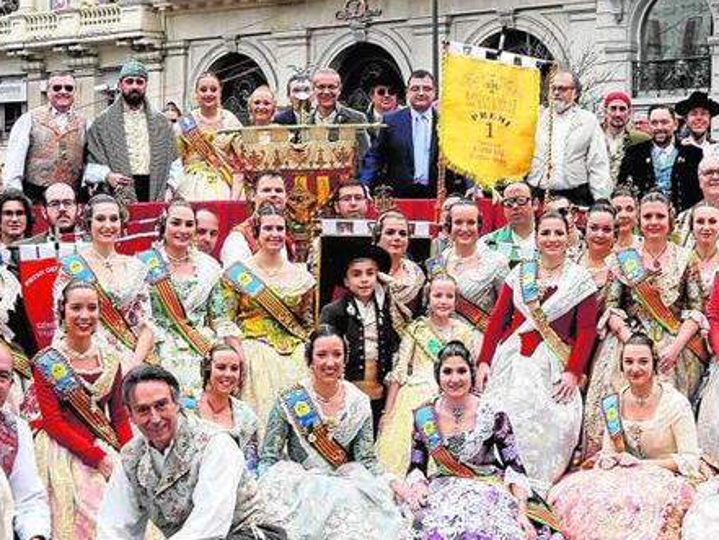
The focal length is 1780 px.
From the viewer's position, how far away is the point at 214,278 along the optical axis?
31.8 feet

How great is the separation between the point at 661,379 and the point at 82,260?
3.09m

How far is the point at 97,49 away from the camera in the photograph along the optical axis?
36.3 m

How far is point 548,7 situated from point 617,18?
1549 mm

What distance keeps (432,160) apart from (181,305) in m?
2.99

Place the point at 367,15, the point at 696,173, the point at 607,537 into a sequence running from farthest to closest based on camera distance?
the point at 367,15 > the point at 696,173 > the point at 607,537

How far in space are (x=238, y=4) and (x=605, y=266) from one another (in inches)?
981

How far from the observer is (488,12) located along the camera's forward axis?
29945 millimetres

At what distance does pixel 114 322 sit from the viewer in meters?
9.22

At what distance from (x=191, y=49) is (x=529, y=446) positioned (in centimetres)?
2645

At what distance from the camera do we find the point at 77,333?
28.1 feet

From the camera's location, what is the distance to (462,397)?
28.0 ft

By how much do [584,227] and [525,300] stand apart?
1.46m

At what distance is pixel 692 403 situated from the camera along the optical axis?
963cm

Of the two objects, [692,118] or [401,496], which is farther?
[692,118]

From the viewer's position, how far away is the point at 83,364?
8.57 metres

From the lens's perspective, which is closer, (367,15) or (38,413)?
(38,413)

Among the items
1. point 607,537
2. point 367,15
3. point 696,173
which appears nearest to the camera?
point 607,537

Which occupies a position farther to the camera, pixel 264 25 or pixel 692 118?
pixel 264 25

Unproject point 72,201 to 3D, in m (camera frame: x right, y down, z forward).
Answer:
(-1.63, -0.39, 10.11)

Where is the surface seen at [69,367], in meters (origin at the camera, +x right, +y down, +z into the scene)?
(-1.38, 0.47, 8.48)

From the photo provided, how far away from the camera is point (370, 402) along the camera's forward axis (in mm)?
9491

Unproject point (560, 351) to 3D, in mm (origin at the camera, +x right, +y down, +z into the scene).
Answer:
(1085, 441, 9613)
